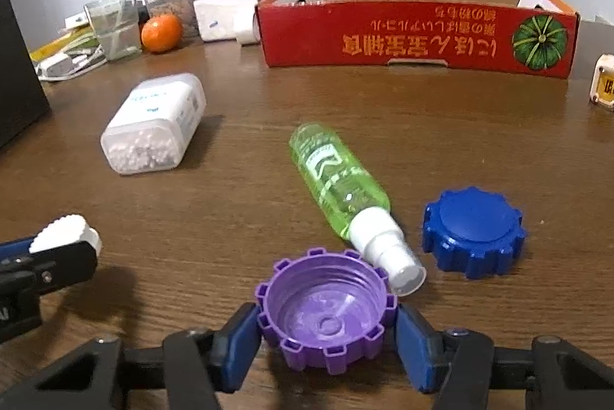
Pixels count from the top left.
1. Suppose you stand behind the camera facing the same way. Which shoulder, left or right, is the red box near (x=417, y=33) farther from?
left
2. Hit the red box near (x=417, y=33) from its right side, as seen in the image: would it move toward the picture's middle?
yes
